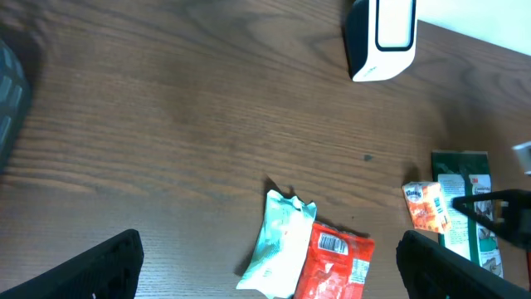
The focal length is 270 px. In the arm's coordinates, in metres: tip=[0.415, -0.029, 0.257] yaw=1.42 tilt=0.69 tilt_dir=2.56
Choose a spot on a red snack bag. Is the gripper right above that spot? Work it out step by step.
Red snack bag: pixel (340, 250)
Spot straight below the gripper: (197, 207)
Error right in the picture ≈ 0.188 m
Error up in the picture ≈ -0.057 m
Picture right, in the arm's axes = (cos(yaw), sin(yaw)) = (cos(1.42), sin(1.42)) = (0.150, 0.989)
Picture up, in the arm's axes = (-sin(yaw), cos(yaw)) = (-0.989, 0.150)
Move = error right × picture right + error up × picture up = 0.188 × (0.150, 0.989) + (-0.057) × (-0.989, 0.150) = (0.085, 0.177) m
New position = tip + move = (0.415, -0.029) + (0.085, 0.177) = (0.500, 0.148) m
Length of the move = √(0.085² + 0.177²) = 0.196 m
Lined up (within 0.02 m)? 0.196 ≥ 0.02, so no
